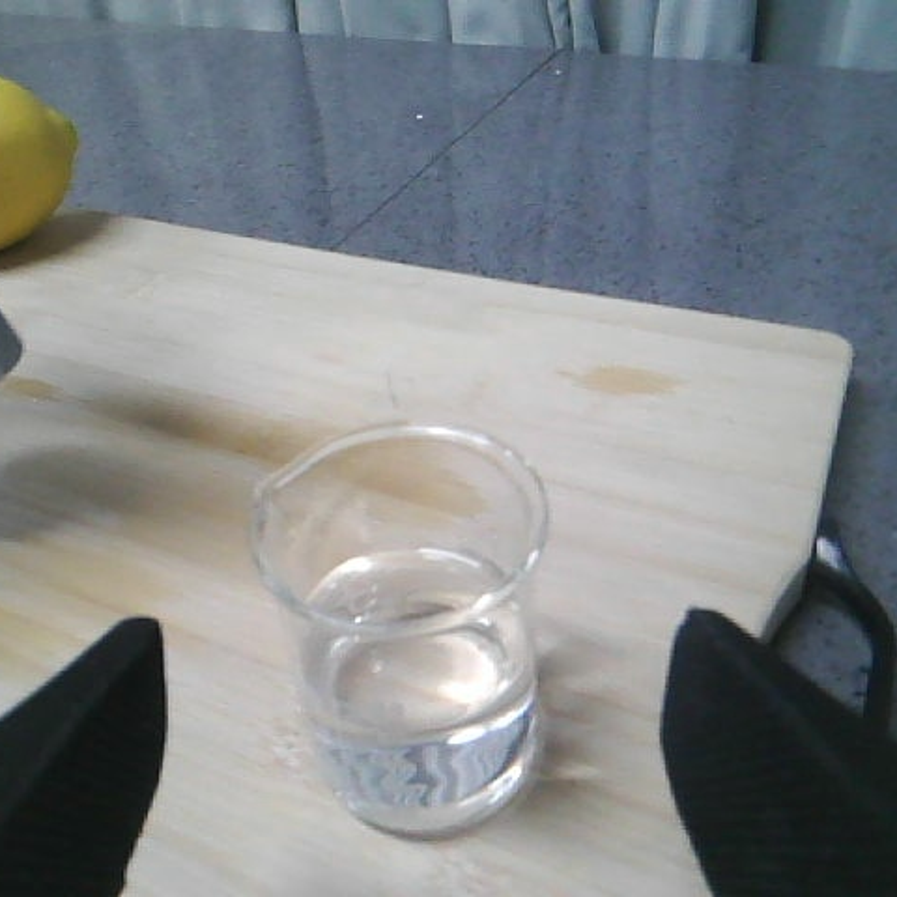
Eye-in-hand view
- Is the cutting board at pixel column 58, row 505 to the left of the robot's fingers?
= yes
- Hey, if I nudge the gripper 0.2 meters forward, are the fingertips going to end up short of the cutting board at pixel column 58, row 505?
= no
